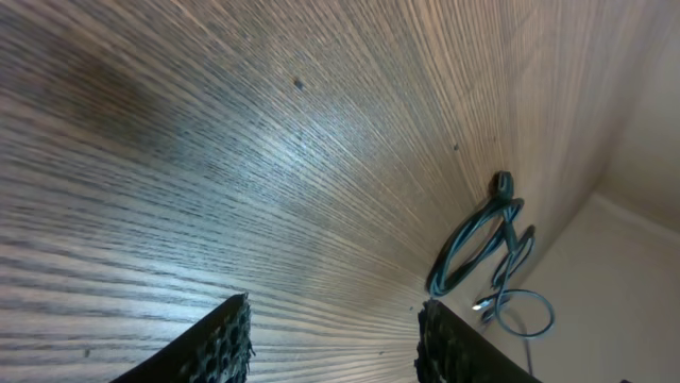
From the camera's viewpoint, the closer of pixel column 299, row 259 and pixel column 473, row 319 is pixel column 299, row 259.
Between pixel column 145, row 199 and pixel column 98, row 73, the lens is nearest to pixel column 98, row 73.
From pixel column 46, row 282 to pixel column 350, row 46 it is 11.1 cm.
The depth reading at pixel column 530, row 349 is 90.4 cm.
